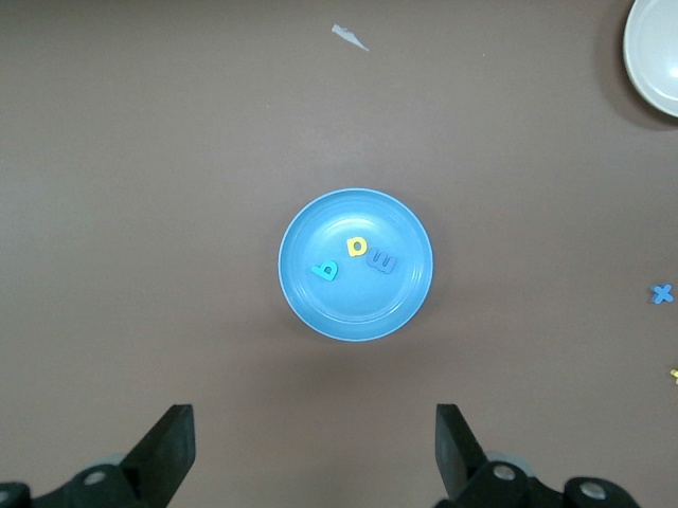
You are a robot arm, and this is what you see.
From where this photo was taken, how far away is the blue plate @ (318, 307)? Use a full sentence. The blue plate @ (318, 307) appears at a camera distance of 545mm.
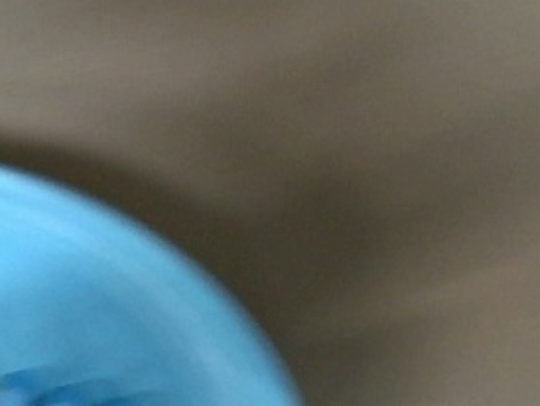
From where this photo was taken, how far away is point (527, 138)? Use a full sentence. Point (527, 138) appears at a camera distance of 192mm.
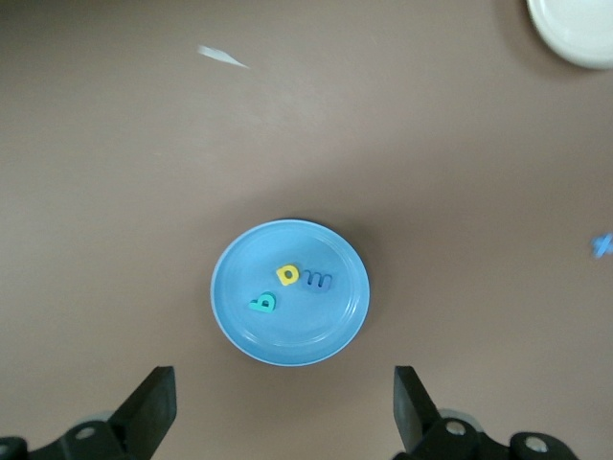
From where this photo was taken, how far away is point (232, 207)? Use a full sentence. Point (232, 207) appears at a camera distance of 463mm.
